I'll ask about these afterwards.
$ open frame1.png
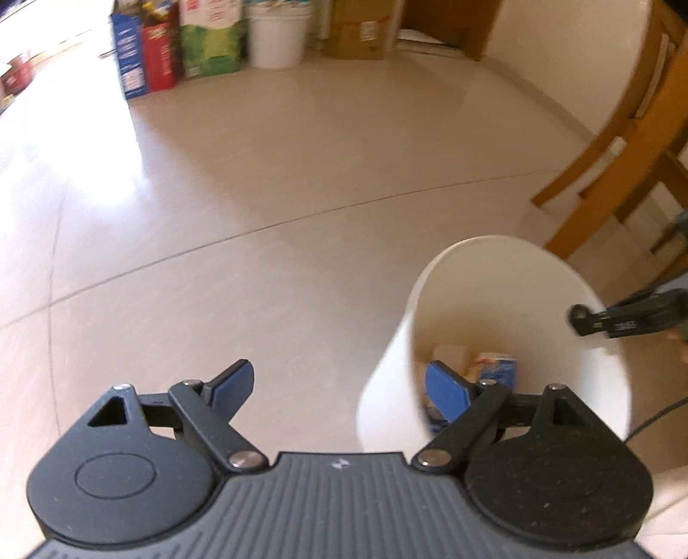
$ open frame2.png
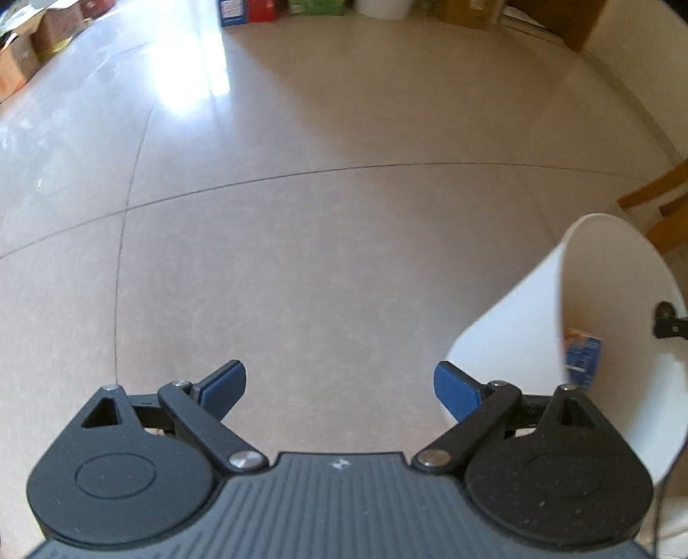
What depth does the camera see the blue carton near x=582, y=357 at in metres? 0.255 m.
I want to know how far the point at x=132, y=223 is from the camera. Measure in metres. 0.492 m.
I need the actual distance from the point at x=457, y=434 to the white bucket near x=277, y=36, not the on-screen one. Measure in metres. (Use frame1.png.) 1.366 m.
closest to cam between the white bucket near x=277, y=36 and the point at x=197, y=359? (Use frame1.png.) The point at x=197, y=359.
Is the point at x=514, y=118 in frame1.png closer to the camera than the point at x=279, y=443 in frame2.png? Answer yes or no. No.
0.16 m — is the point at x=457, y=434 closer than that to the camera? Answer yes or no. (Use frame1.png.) Yes.
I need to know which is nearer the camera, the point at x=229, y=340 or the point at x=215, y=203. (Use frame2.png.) The point at x=229, y=340.
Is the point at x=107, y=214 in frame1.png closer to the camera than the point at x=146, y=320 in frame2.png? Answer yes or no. No.
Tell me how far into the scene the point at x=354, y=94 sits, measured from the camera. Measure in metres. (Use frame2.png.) 0.651 m.
